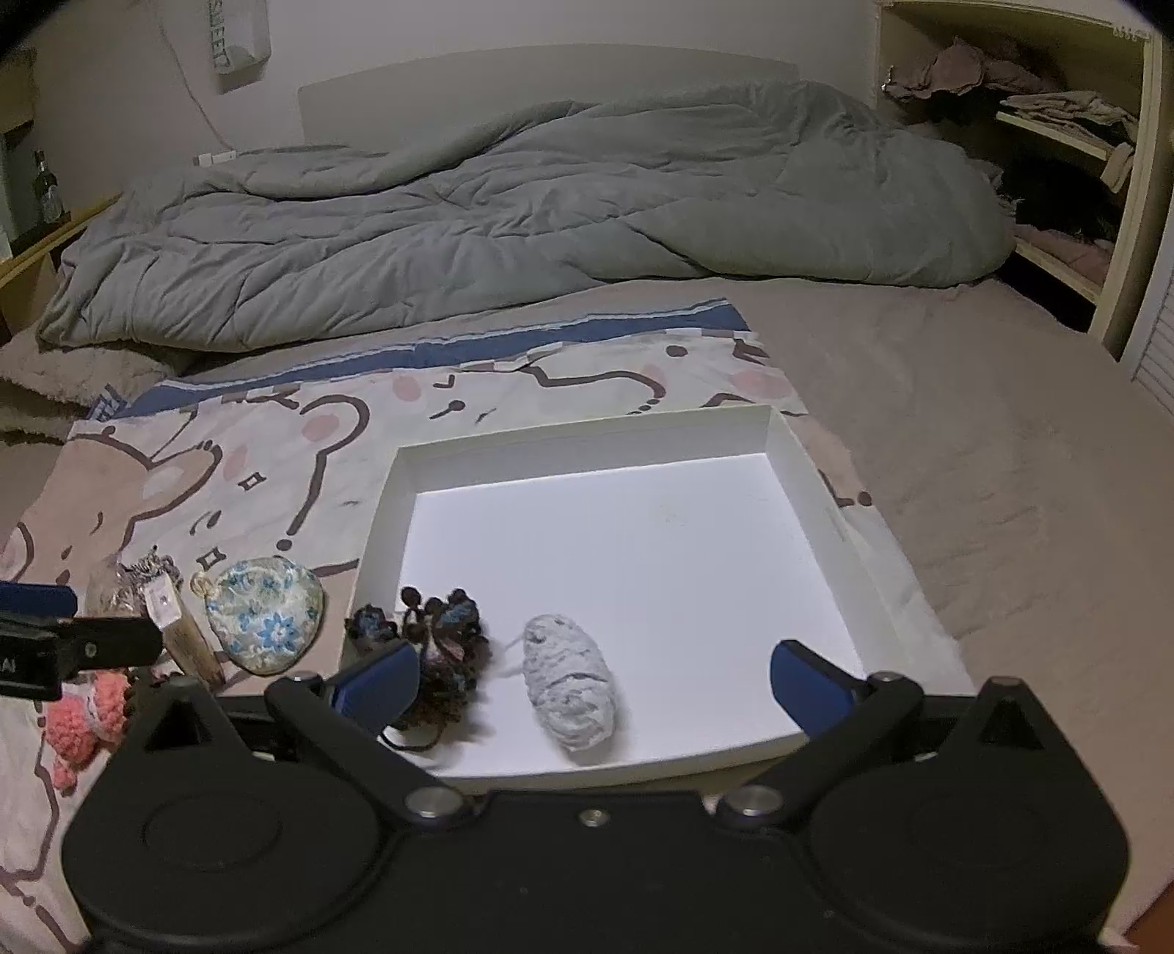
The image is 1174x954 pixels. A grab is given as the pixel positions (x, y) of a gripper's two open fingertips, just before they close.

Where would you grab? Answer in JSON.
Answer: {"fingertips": [[514, 707], [625, 674]]}

